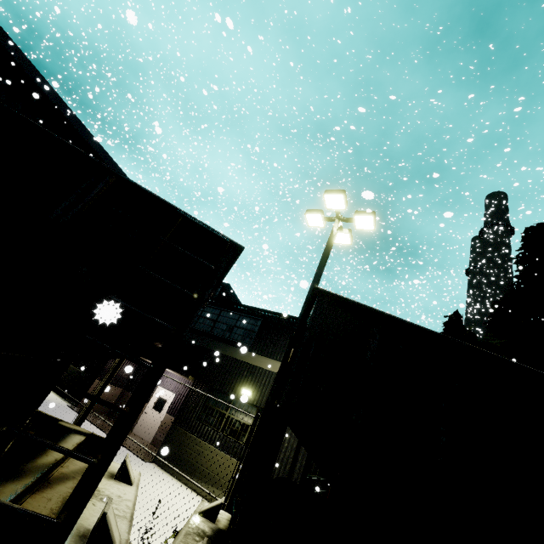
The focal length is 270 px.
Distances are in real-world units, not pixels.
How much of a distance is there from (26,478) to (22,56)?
24.8 metres

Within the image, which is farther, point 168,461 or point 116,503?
point 168,461

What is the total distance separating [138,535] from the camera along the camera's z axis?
5.98 meters

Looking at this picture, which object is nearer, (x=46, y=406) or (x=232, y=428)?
(x=232, y=428)

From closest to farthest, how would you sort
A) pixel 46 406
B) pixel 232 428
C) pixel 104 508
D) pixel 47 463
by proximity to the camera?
pixel 104 508
pixel 47 463
pixel 232 428
pixel 46 406

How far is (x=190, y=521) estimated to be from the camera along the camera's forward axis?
11.6 feet

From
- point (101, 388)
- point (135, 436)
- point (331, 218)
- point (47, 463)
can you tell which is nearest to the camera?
point (47, 463)

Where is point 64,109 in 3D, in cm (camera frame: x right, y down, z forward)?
(-1451, -1136, 1898)

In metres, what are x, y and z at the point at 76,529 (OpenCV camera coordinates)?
(-1.71, 2.25, 2.37)

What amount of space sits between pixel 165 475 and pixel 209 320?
272 inches

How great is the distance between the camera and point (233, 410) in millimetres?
11656

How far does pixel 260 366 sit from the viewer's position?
40.2ft

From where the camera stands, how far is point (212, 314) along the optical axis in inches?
597

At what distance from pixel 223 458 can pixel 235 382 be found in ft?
9.22

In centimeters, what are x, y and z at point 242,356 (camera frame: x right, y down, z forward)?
(-139, 400, 1286)

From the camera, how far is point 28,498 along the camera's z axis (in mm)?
2463

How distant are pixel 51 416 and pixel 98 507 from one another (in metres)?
2.06

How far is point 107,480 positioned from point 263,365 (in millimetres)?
8988

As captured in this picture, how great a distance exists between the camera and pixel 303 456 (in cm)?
973

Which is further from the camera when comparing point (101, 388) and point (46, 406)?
point (46, 406)

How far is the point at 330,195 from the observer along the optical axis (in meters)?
8.85

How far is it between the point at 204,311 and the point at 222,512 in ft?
38.3

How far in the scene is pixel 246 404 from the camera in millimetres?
11633
